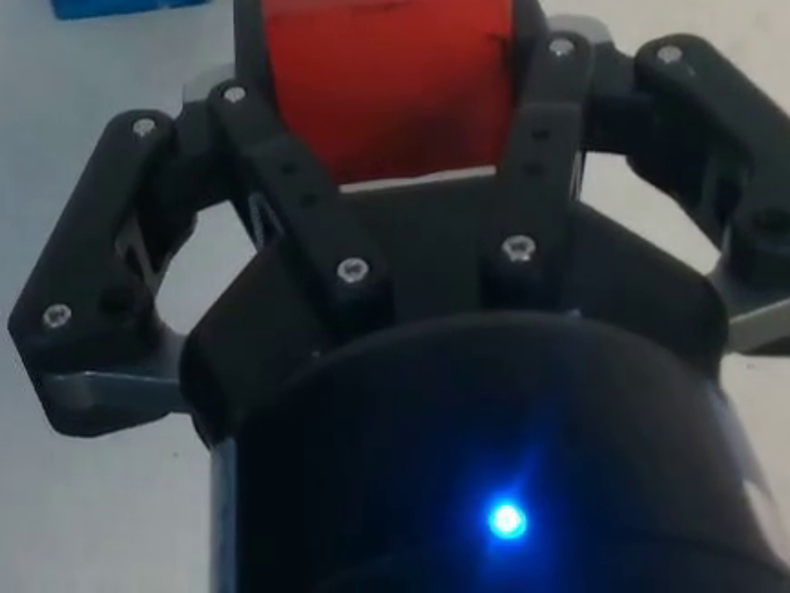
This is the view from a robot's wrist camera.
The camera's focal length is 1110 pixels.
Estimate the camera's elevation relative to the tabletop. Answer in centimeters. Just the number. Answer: 36.0
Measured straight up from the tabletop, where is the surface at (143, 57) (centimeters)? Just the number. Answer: 0.0
